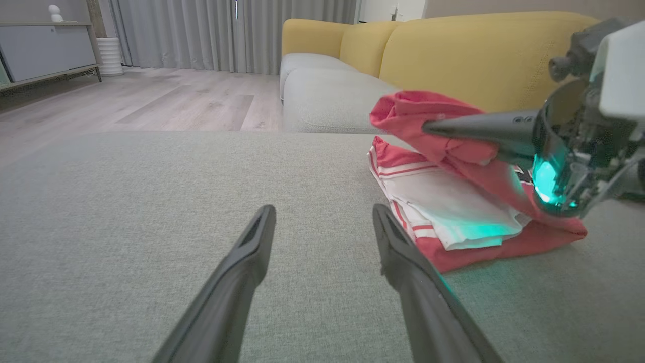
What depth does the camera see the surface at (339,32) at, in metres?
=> Roughly 2.418 metres
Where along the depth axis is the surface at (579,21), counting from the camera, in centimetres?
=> Roughly 55.9 centimetres
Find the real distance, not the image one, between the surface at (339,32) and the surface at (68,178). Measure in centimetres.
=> Roughly 270.9 centimetres
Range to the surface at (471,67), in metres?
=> Roughly 0.800 metres
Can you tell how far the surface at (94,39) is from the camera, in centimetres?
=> Roughly 209.3 centimetres
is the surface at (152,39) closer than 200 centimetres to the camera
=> No
